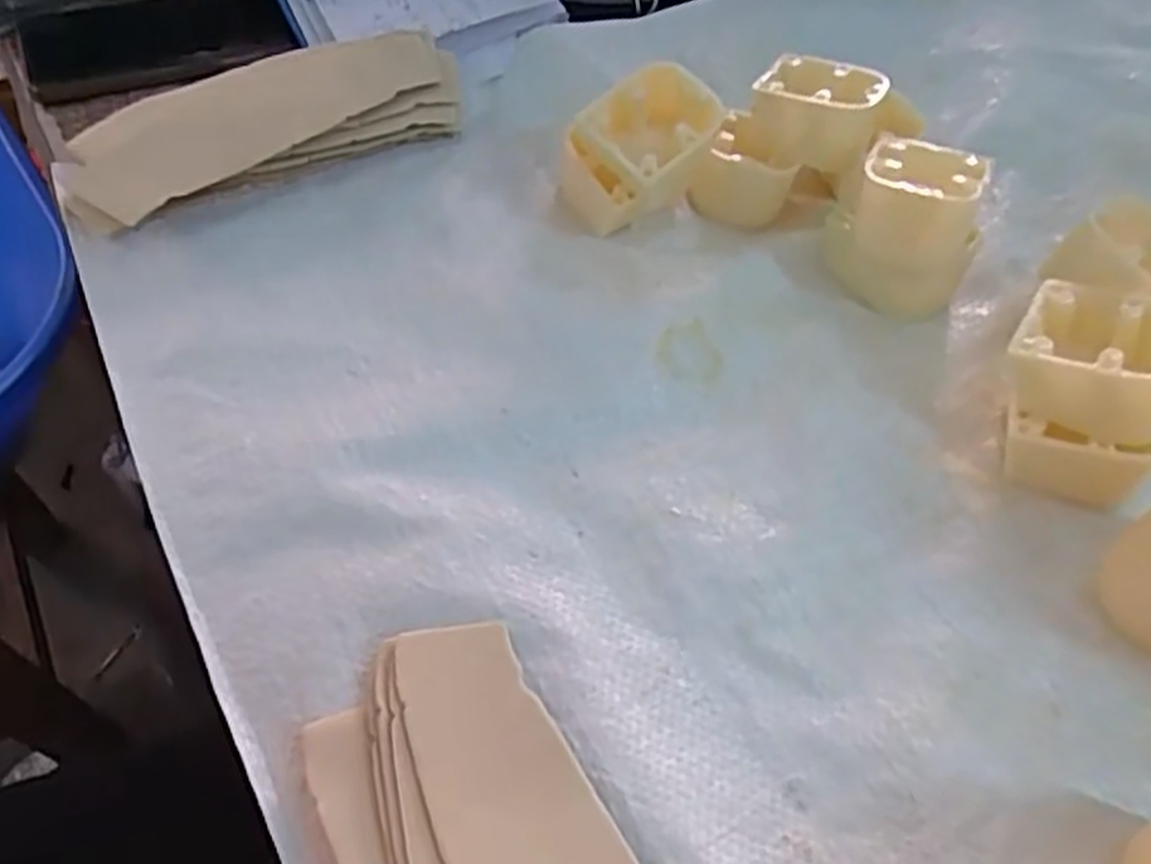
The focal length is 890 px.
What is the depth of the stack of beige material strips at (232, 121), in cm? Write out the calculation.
Opposite edges: (55, 188), (455, 69)
True span ≈ 20.8 cm
Apparent span = √((455 − 55)² + (188 − 69)²) = 417 px
Distance = focal length × true span / apparent span = 890 × 20.8 / 417 = 44.4 cm
